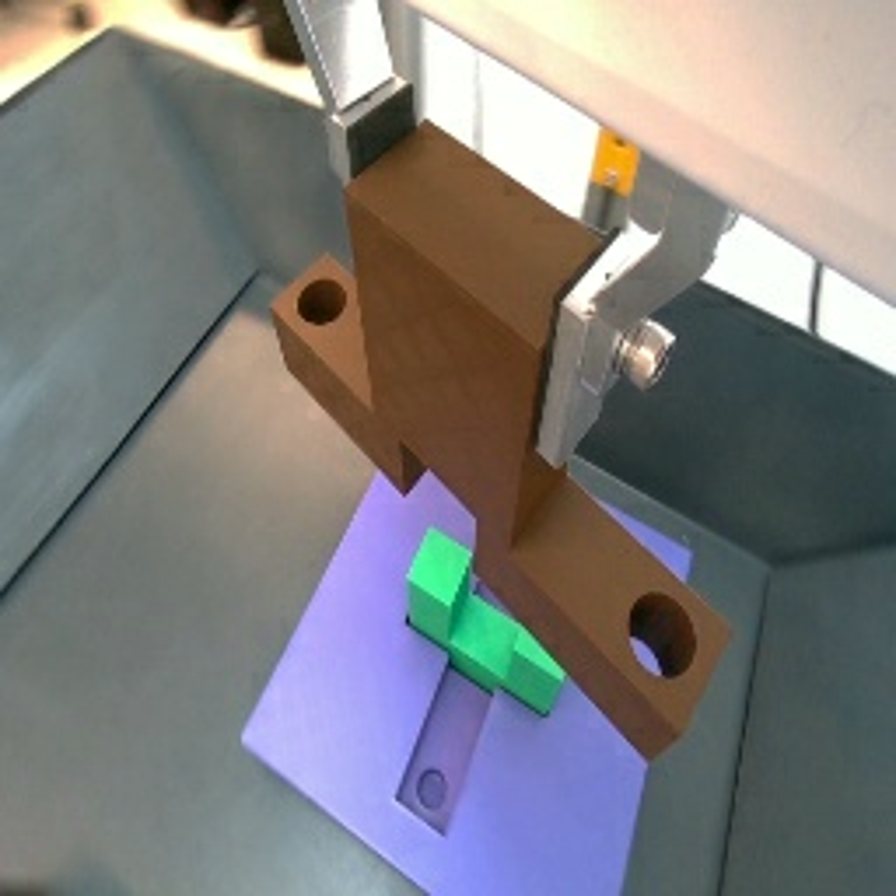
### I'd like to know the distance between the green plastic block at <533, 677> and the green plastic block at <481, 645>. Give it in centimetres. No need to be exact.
5

